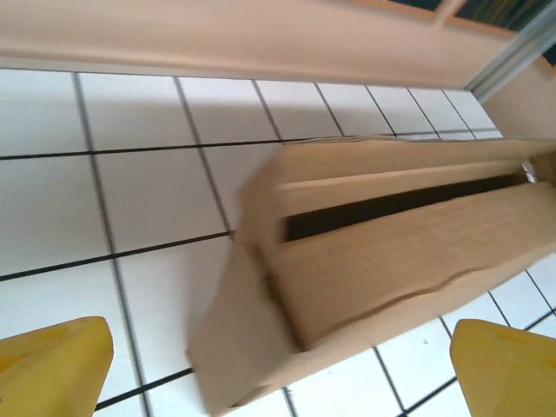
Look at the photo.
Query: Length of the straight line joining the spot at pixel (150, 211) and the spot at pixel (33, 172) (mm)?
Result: 96
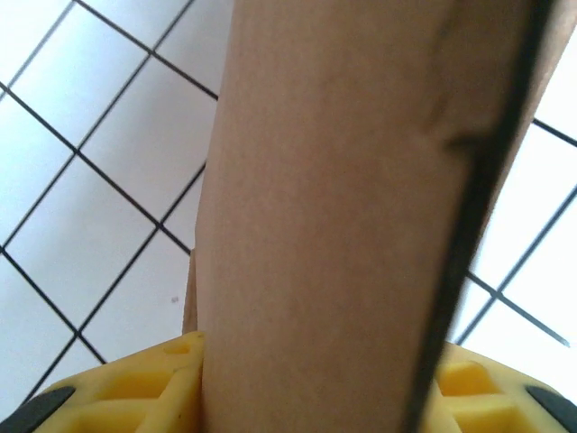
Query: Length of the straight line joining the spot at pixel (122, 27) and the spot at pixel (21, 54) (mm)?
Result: 101
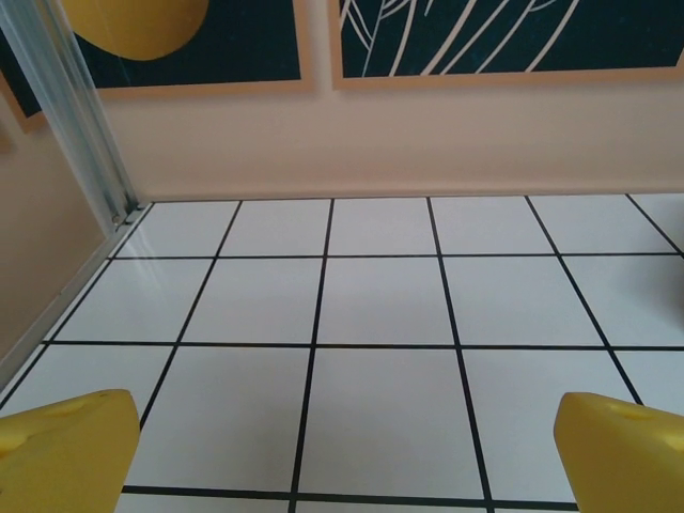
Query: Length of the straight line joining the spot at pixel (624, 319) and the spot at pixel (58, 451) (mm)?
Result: 340
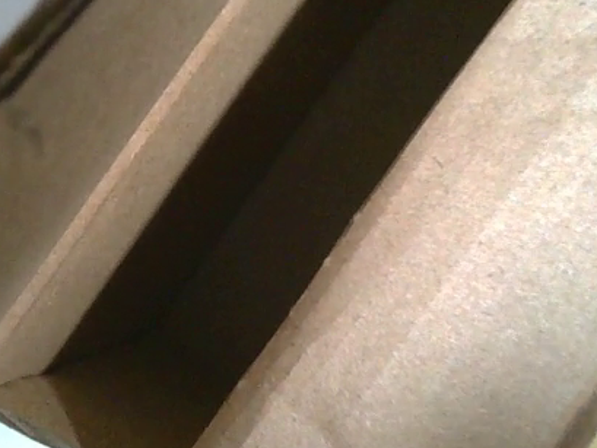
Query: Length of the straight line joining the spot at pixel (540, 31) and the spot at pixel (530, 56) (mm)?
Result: 4
